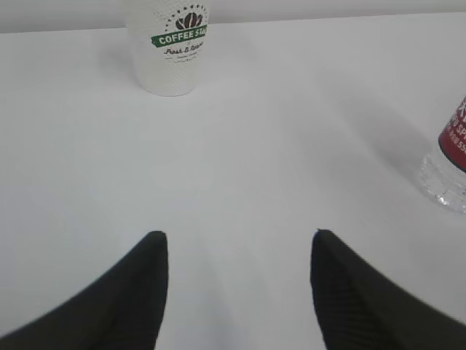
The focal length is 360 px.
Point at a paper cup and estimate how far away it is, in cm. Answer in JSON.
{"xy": [167, 29], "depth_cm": 28.7}
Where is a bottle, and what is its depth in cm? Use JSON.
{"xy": [442, 175], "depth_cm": 27.1}
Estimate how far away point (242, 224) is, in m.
0.240
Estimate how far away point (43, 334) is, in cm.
6.5
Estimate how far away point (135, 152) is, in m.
0.279
